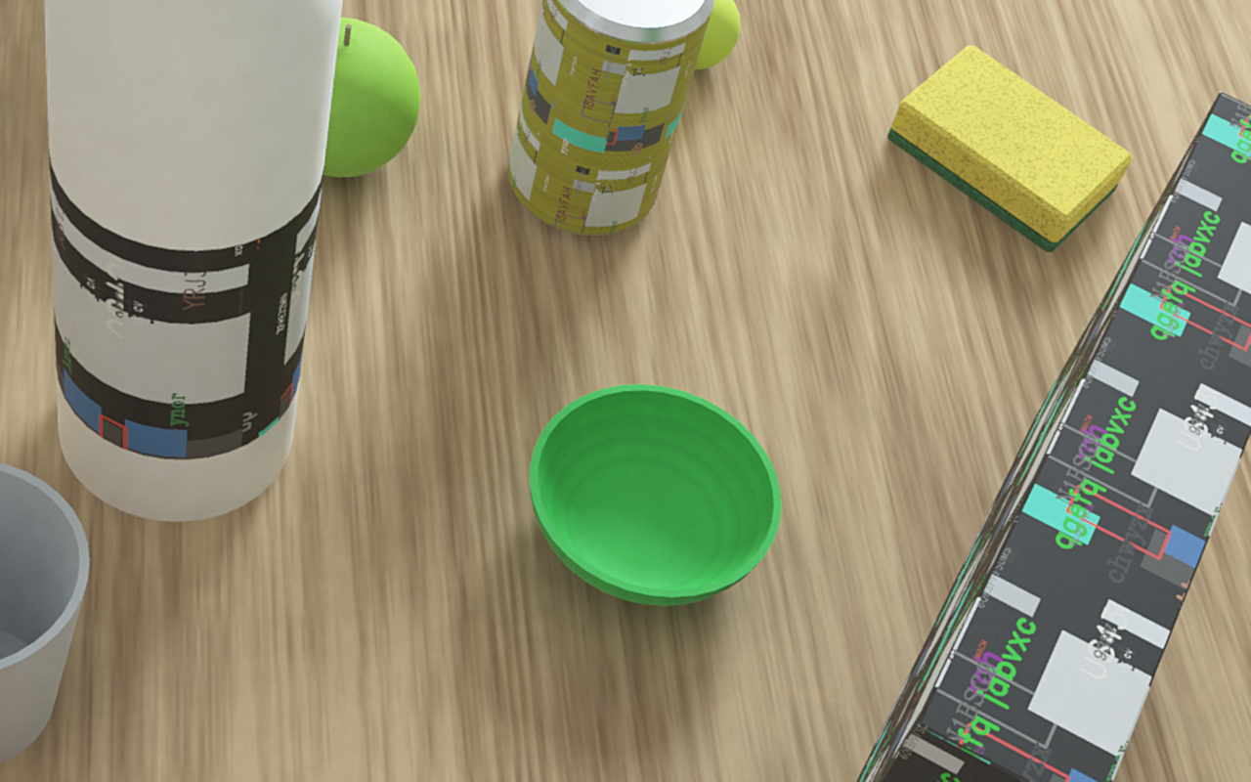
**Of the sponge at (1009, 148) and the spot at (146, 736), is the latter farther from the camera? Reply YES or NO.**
NO

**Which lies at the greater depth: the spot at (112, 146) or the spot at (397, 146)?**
the spot at (397, 146)

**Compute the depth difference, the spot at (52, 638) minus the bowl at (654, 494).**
approx. -0.175 m

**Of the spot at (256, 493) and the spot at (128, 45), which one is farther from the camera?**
the spot at (256, 493)

